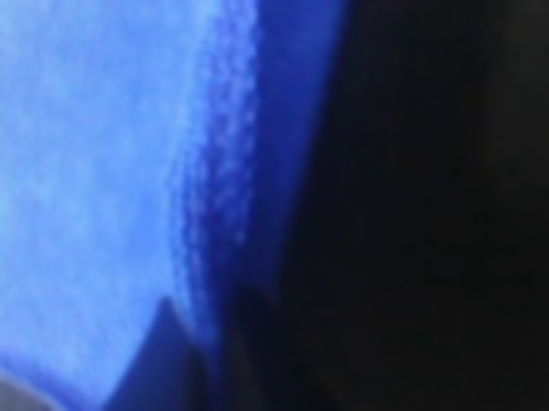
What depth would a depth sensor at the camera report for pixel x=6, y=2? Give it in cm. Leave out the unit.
15.0

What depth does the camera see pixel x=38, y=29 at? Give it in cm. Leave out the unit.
14.8

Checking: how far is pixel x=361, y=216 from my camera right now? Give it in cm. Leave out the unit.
12.7

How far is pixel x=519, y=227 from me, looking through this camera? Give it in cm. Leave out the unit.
11.6

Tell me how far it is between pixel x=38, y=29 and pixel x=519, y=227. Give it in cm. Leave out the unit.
8.3

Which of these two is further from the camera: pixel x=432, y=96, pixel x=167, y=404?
pixel x=432, y=96

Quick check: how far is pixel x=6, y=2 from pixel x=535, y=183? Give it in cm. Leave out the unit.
9.1

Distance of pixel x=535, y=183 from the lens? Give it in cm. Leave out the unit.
11.3

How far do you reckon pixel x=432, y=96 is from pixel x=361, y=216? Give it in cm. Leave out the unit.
2.0

